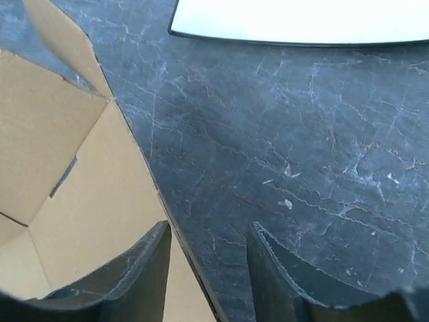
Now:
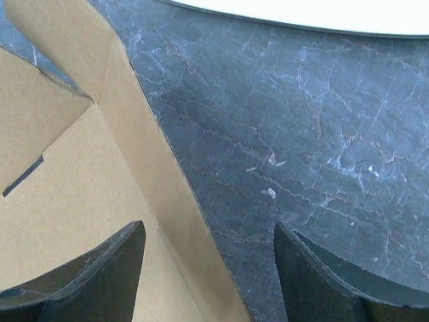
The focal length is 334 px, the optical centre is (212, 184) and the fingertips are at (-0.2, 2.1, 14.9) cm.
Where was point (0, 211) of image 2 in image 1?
[49, 213]
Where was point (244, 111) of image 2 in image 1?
[259, 127]
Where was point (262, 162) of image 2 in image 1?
[278, 174]
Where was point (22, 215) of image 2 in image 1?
[66, 215]
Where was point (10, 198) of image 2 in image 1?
[55, 200]
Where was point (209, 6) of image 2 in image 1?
[224, 35]
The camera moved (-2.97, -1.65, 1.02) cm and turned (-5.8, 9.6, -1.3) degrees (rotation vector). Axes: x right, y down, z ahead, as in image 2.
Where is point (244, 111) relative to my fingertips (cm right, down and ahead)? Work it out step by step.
Same point in image 1: (259, 127)
Lens distortion: small
Without the rotation = (259, 127) rotated by (5.8, -9.6, 1.3) degrees = (205, 93)
Parallax in x = 205 − 244 = -39 px
Pixels from centre = 205 − 212 = -7 px
Depth = (focal length × move right − pixels from centre × move ahead) ÷ parallax = (334 × (-2.97) − (-7) × 1.02) ÷ (-39) = (-991.98 − (-7.14)) ÷ (-39) = -984.84 ÷ (-39) = 25.3 cm
Right of the camera = (x − centre x) × depth ÷ focal length = (244 − 212) × 25.3 ÷ 334 = 2.4 cm
Down from the camera = (y − centre y) × depth ÷ focal length = (111 − 184) × 25.3 ÷ 334 = -5.5 cm
Offset = (right, down, depth) − fingertips = (2.4, -5.5, 25.3) − (-0.2, 2.1, 14.9) = (2.6, -7.6, 10.4) cm
Between the fingers? no
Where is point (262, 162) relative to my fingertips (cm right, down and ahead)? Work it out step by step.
Same point in image 1: (278, 174)
Lens distortion: small
Without the rotation = (278, 174) rotated by (5.8, -9.6, 1.3) degrees = (222, 141)
Parallax in x = 222 − 262 = -40 px
Pixels from centre = 222 − 212 = 10 px
Depth = (focal length × move right − pixels from centre × move ahead) ÷ parallax = (334 × (-2.97) − 10 × 1.02) ÷ (-40) = (-991.98 − 10.2) ÷ (-40) = -1002.18 ÷ (-40) = 25.1 cm
Right of the camera = (x − centre x) × depth ÷ focal length = (262 − 212) × 25.1 ÷ 334 = 3.8 cm
Down from the camera = (y − centre y) × depth ÷ focal length = (162 − 184) × 25.1 ÷ 334 = -1.7 cm
Offset = (right, down, depth) − fingertips = (3.8, -1.7, 25.1) − (-0.2, 2.1, 14.9) = (4.0, -3.8, 10.2) cm
Between the fingers? no
